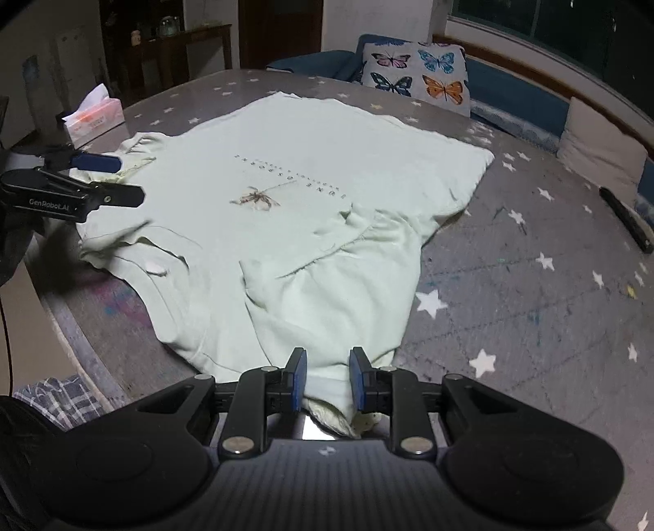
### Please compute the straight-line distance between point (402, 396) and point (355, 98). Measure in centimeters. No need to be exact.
58 cm

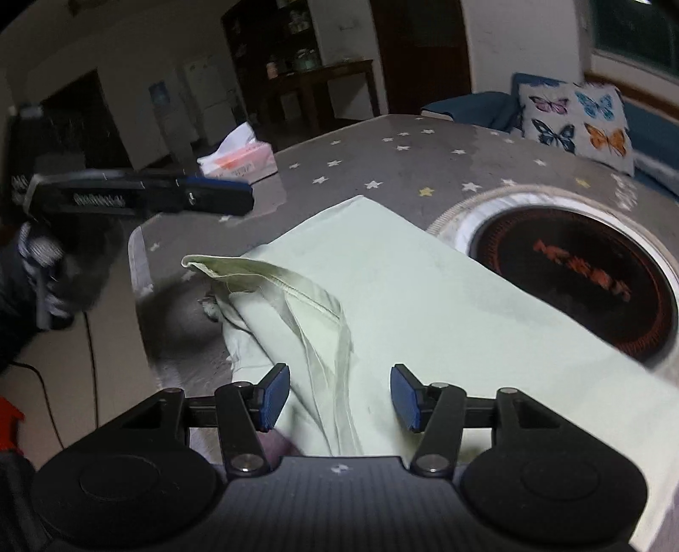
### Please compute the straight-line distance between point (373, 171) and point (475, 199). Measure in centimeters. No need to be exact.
17 cm

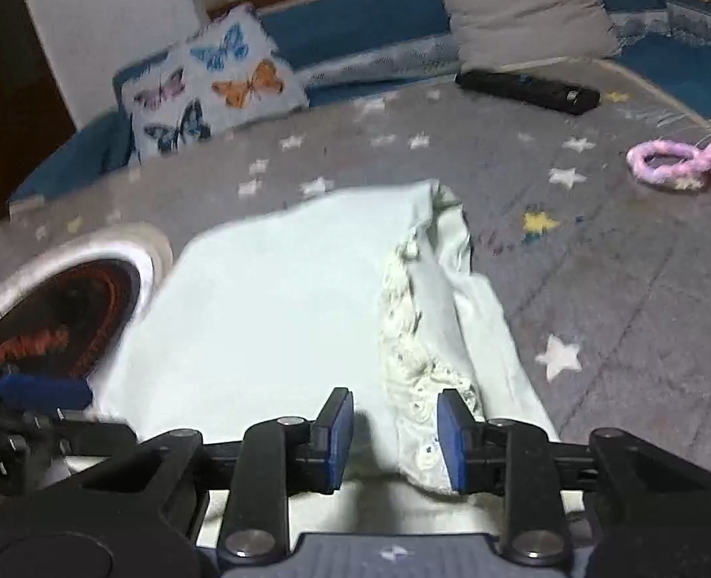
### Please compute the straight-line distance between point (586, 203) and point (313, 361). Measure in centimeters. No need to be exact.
20 cm

